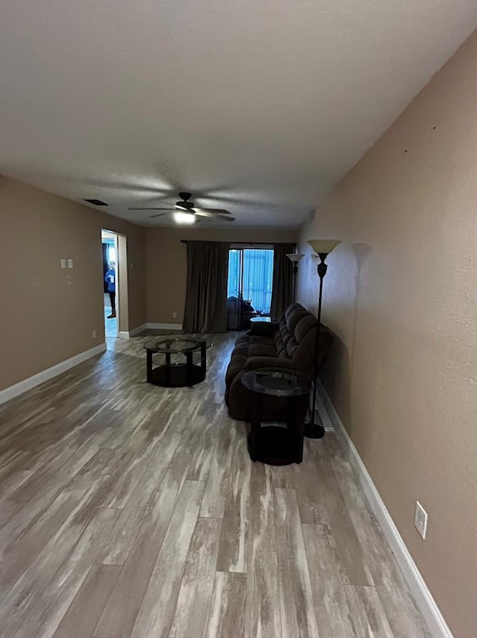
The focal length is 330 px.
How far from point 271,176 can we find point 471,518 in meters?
2.86

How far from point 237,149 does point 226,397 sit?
2240 millimetres

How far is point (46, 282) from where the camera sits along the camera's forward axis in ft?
13.6

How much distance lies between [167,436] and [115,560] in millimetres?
1226

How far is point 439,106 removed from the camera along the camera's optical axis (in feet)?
4.57

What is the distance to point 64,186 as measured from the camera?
375 centimetres

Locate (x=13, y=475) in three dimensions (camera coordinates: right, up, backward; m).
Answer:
(-1.55, -1.07, -2.35)

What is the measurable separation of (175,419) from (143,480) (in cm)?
95

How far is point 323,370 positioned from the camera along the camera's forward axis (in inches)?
154

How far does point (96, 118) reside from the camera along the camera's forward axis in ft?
6.45

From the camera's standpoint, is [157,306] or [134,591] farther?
[157,306]

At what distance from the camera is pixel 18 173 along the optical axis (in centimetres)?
326

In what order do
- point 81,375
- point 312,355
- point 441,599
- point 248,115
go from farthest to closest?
1. point 81,375
2. point 312,355
3. point 248,115
4. point 441,599

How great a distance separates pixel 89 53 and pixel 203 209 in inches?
92.7

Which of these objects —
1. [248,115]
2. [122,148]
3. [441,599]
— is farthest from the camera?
[122,148]

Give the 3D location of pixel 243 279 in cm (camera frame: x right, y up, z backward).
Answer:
(12, 91, -755)

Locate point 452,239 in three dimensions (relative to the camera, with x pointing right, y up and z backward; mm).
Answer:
(843, 316, -1283)

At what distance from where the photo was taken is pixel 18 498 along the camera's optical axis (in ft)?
6.99

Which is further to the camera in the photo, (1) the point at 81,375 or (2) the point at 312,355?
(1) the point at 81,375

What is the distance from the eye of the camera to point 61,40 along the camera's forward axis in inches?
50.4

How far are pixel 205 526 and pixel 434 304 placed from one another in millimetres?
1697

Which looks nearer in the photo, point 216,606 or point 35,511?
point 216,606

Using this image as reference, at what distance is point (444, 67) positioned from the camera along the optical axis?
4.43 feet
